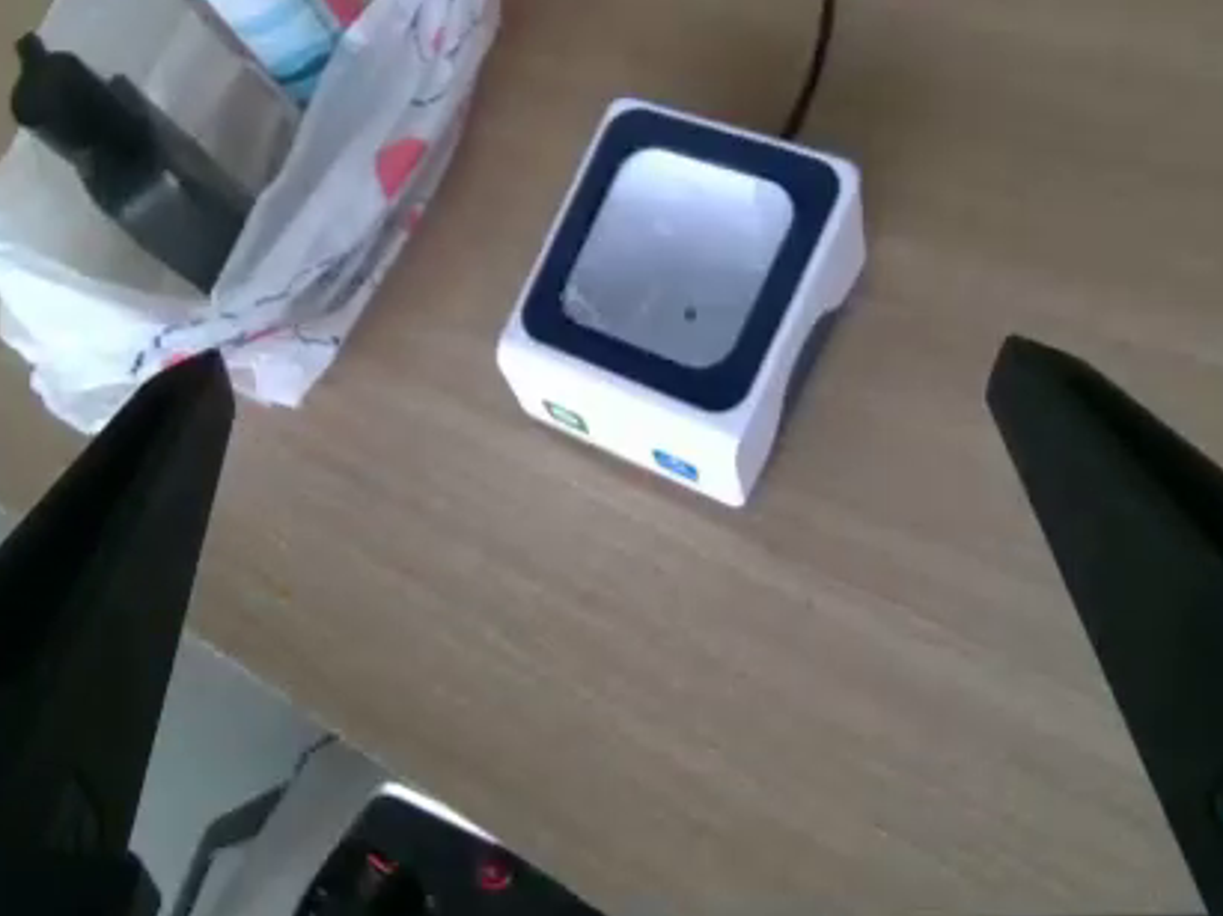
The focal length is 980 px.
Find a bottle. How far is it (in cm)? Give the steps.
Pixel: (162, 191)
Edge pixels: (86, 193), (162, 117)
Span in the image = sqrt((162 - 86)**2 + (193 - 117)**2) = 107 px
Physical span ~ 4.0 cm
Distance from the camera = focal length * physical span / span in the image = 980 * 4.0 / 107 = 36.6 cm
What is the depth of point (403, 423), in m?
0.41
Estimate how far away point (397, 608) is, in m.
0.38
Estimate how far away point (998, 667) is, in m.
0.32
